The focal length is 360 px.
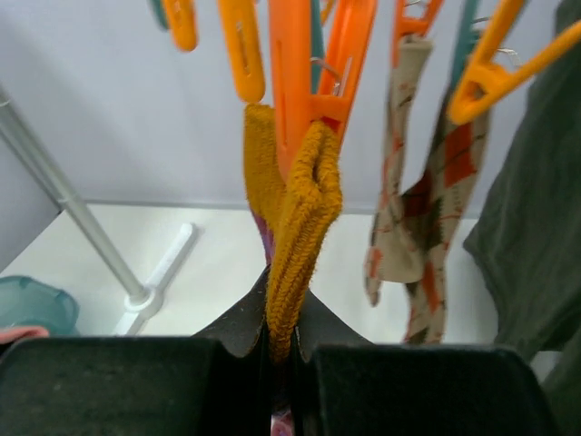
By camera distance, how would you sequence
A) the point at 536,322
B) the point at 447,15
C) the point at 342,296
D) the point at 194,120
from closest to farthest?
the point at 536,322 → the point at 447,15 → the point at 342,296 → the point at 194,120

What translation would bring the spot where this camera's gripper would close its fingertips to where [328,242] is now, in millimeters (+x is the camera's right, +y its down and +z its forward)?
(74, 19, 518)

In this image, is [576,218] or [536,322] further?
[536,322]

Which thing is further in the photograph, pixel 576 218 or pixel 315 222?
pixel 576 218

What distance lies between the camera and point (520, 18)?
1.503 feet

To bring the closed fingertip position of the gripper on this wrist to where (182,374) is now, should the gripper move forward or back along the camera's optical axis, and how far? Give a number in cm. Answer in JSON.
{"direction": "back", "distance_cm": 11.7}

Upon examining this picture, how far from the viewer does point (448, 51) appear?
19.76 inches

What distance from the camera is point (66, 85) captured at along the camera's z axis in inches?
27.36

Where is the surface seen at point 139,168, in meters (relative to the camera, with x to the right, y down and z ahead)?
(-0.343, -0.119, 0.804)

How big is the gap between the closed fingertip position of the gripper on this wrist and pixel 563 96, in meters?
0.328

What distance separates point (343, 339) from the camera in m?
0.075

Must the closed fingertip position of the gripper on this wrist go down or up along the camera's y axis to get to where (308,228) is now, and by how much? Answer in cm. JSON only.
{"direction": "up", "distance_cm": 1.9}

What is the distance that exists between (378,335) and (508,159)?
288 millimetres

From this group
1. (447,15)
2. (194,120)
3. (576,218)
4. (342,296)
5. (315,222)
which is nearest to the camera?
(315,222)

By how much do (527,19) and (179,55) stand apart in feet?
1.701

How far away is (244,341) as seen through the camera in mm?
73

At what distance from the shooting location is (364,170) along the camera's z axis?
67.1cm

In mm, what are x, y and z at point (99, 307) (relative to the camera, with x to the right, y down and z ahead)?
(-342, 155, 632)

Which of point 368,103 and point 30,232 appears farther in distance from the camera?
point 30,232

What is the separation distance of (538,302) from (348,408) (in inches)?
16.23

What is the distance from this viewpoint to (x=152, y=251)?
724 millimetres

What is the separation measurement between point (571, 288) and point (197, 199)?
70.6 centimetres

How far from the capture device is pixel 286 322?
0.085 meters

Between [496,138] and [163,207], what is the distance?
685 millimetres

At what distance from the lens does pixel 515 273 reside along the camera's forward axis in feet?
1.470

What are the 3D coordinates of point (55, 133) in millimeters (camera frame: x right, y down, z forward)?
(-527, -198, 790)

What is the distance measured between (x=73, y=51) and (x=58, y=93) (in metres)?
0.115
